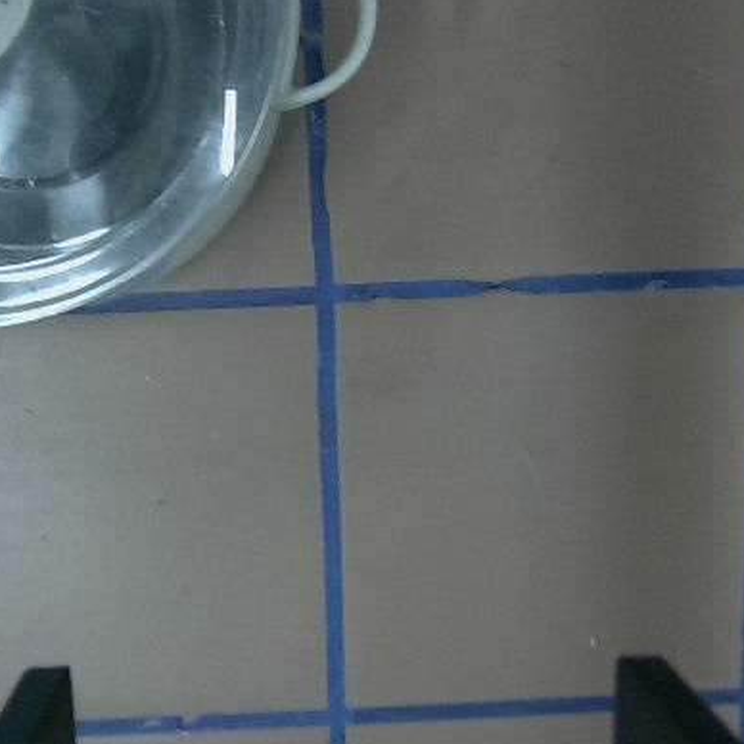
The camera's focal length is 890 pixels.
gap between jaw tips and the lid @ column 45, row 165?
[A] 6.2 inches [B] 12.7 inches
[B]
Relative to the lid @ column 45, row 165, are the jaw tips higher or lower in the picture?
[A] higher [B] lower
[B]
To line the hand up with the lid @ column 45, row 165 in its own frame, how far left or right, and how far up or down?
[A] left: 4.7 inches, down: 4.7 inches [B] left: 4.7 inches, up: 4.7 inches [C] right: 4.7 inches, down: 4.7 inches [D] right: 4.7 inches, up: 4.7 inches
[B]
